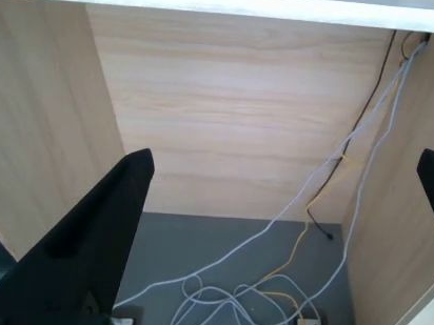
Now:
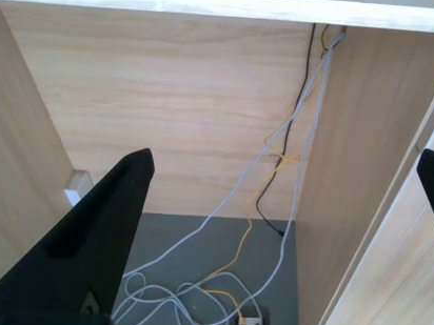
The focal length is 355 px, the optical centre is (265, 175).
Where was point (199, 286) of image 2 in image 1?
[255, 288]
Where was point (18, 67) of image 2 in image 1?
[97, 72]
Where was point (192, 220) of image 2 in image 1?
[240, 223]
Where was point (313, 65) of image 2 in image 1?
[388, 73]
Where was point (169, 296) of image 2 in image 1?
[227, 297]
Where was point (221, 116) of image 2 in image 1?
[287, 121]
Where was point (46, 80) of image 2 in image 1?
[119, 84]
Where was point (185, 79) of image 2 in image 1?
[258, 84]
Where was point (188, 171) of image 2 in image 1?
[243, 175]
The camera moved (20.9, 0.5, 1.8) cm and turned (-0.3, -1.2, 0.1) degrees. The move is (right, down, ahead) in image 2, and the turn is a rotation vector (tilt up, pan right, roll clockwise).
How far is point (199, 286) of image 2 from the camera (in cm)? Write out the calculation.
Same point in image 1: (255, 288)
Lens distortion: small
With the camera's turn undone = (255, 288) rotated by (0.3, 1.2, -0.1) degrees = (263, 286)
Disparity in x = 263 − 199 = 64 px
Pixels from centre = 263 − 265 = -2 px
Depth = (focal length × move right − pixels from centre × move ahead) / disparity = (355 × 20.9 − (-2) × 1.8) / 64 = (7419.5 − (-3.6)) / 64 = 7423.1 / 64 = 116.0 cm
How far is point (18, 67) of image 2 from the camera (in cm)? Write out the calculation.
Same point in image 1: (97, 72)
Lens distortion: small
With the camera's turn undone = (97, 72) rotated by (0.3, 1.2, -0.1) degrees = (106, 71)
Disparity in x = 106 − 18 = 88 px
Pixels from centre = 106 − 265 = -159 px
Depth = (focal length × move right − pixels from centre × move ahead) / disparity = (355 × 20.9 − (-159) × 1.8) / 88 = (7419.5 − (-286.2)) / 88 = 7705.7 / 88 = 87.6 cm
